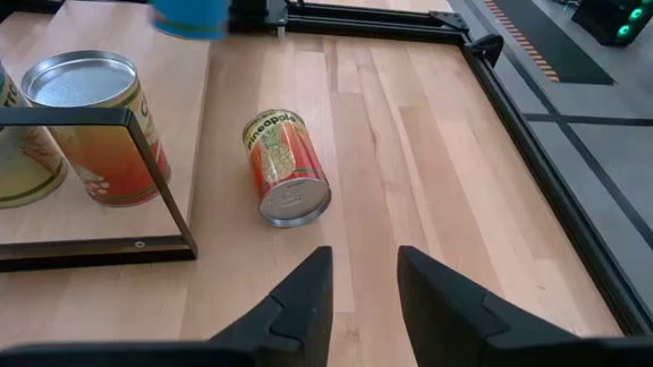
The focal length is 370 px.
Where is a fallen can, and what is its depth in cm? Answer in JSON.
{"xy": [282, 167], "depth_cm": 32.0}
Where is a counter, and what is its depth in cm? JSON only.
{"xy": [449, 204], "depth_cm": 40.1}
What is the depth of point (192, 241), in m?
0.304
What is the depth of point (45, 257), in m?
0.295
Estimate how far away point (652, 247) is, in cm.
155.3
